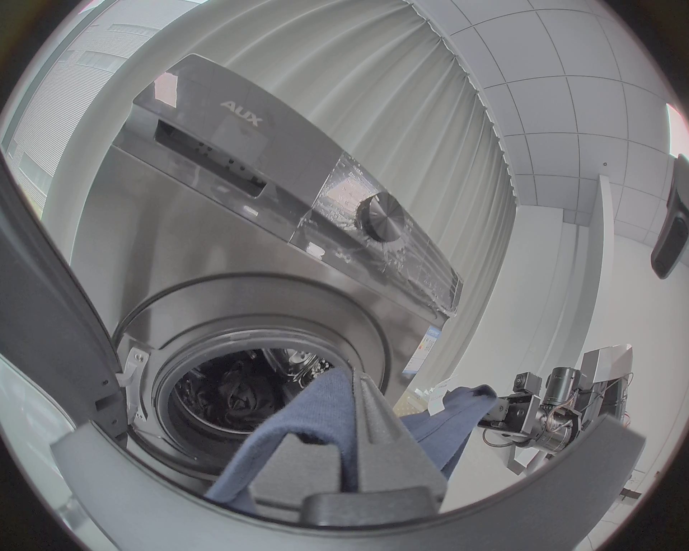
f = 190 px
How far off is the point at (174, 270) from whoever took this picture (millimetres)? 132
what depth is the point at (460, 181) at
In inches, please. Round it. 44
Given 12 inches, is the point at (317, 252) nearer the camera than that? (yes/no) Yes.
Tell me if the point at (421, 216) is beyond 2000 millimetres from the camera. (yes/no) No.
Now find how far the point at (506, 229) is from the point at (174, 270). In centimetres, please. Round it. 284
